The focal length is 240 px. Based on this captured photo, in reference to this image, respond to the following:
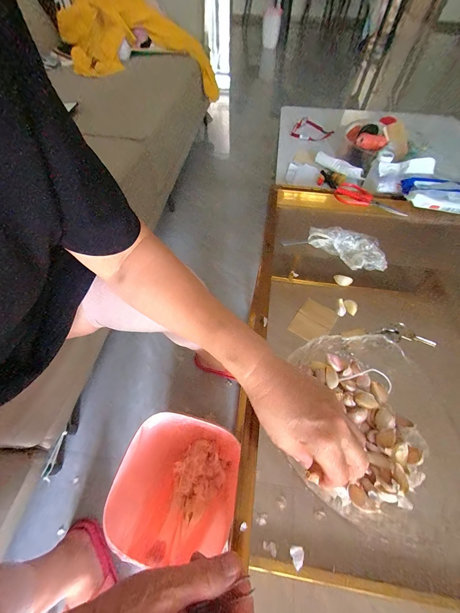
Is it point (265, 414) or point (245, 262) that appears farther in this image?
point (245, 262)

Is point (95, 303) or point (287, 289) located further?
point (287, 289)

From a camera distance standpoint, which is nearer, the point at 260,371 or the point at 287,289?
the point at 260,371

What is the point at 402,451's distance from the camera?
263 mm

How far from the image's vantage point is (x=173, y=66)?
1182 millimetres

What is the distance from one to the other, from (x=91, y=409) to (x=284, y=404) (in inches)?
26.44

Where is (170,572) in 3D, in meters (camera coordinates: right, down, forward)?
(-0.045, 0.200, 0.180)

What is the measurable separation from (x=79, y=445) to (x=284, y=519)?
561 millimetres

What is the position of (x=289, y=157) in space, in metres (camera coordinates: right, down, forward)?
(0.232, -0.586, 0.942)

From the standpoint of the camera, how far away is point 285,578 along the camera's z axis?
51.4cm

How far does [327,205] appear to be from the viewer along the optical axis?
626 mm

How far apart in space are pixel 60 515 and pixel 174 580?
0.619m

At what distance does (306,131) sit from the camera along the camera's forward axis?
0.944m

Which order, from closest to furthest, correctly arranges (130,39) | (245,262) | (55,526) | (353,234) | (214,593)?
(214,593) → (353,234) → (55,526) → (245,262) → (130,39)

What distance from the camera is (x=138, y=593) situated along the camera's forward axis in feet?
0.564

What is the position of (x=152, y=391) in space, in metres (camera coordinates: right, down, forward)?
(-0.235, 0.258, 0.731)

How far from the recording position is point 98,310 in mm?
365

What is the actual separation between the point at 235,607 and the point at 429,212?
2.471ft

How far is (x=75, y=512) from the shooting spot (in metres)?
0.584

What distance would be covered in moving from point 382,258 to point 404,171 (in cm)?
35.1

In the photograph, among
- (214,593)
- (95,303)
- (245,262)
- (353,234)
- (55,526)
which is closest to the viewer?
(214,593)

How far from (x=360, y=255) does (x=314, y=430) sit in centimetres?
38.3

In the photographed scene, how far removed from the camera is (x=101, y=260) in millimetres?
273
